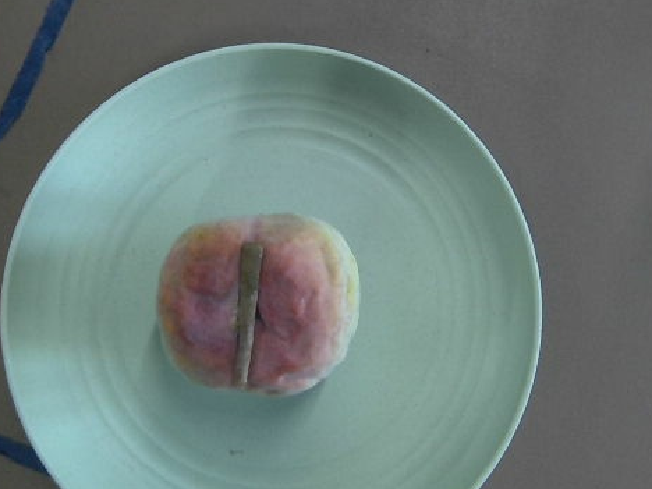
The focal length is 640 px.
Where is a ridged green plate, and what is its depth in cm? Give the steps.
Position in the image: (360, 461)
Edge pixels: (2, 296), (538, 296)
Size in pixels = 538 − 2 = 536 px
True size ≈ 22.8 cm
Distance from the camera = focal length × true size ÷ size in pixels = 640 × 22.8 ÷ 536 = 27.2 cm
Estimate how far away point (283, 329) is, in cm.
23.1
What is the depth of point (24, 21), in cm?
31.2
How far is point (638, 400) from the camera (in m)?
0.297
